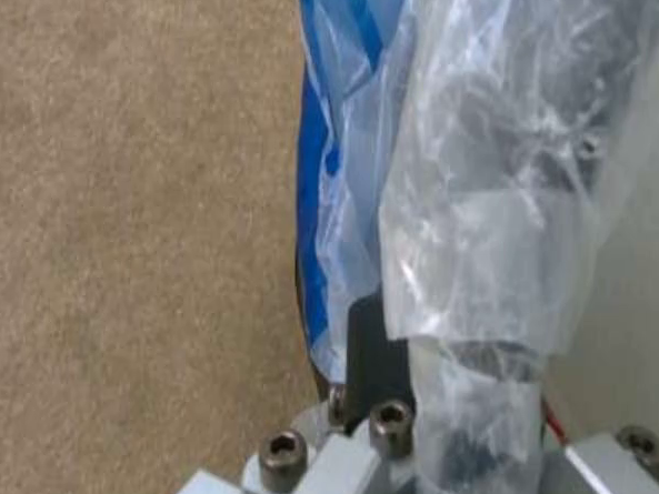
### What's the depth to the point at (247, 231)? Use meters. No need to be exact. Answer in a sentence.
The camera is 0.44 m from the point at (247, 231).

### Work out how far the point at (59, 358) is from the camera's viewpoint. Use meters. No need to be exact. Tell me briefly.
0.38 m or so.

### which one closer to camera, the point at (146, 476) or the point at (66, 41)? Answer in a sentence.
It looks like the point at (146, 476) is nearer.

### How far is the point at (247, 231) to the point at (141, 348)? Use meters. No need to be exact. Tell me briefly.
Around 0.10 m.

### Find the depth of the point at (280, 191). Use meters. No need to be exact. Tell me briefly.
Around 0.46 m.

### Checking: how far is the point at (146, 476) from the point at (59, 358)? Use meters. No need to be exact. Answer in a sentence.
The distance is about 0.09 m.

### Looking at this photo, what's the depth of the point at (141, 348)? Use meters. No need to be exact. Tell me briefly.
Estimated at 0.39 m.

### Find the depth of the point at (81, 251). Use meters. No need to be exact. Answer in a sentence.
The point at (81, 251) sits about 0.40 m away.

